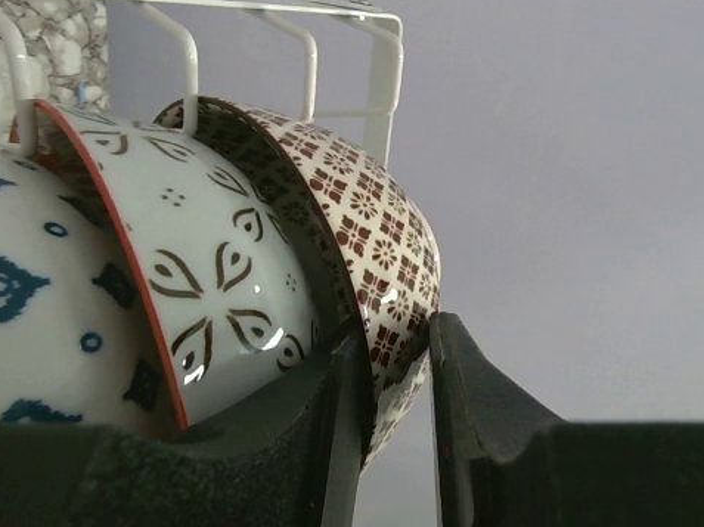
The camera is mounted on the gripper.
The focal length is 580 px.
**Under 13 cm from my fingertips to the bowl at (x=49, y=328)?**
Yes

